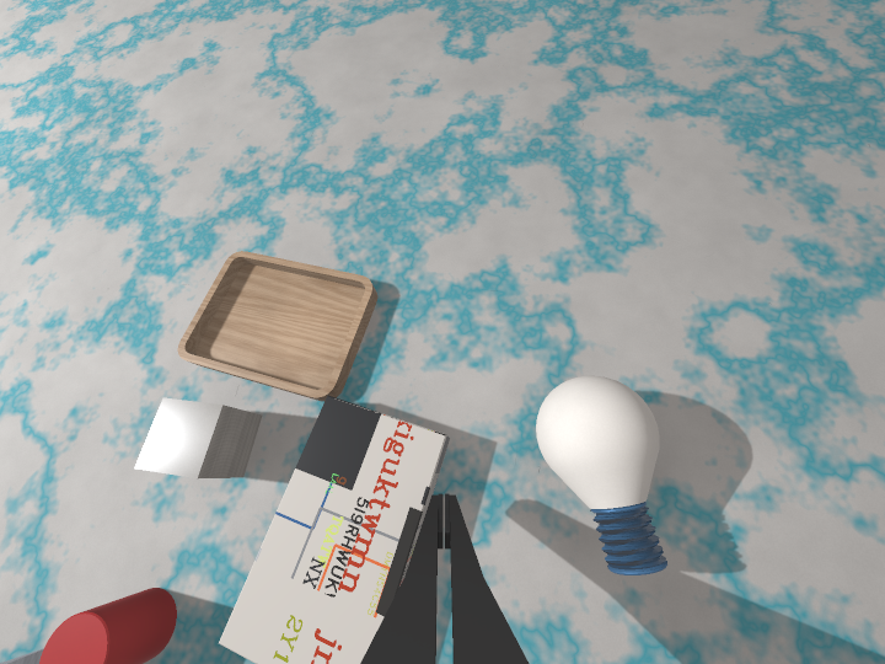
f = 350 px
tool tip to the cube at pixel (199, 440) along axis: 0.021m
end effector to the tray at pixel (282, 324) axial: 0.095m
Wrist-cam up/down from the gripper axis toward the tray: up
the box at pixel (338, 540) height off gripper centerline, wrist view: 0.023m down
the cylinder distance (gripper tips): 0.163m
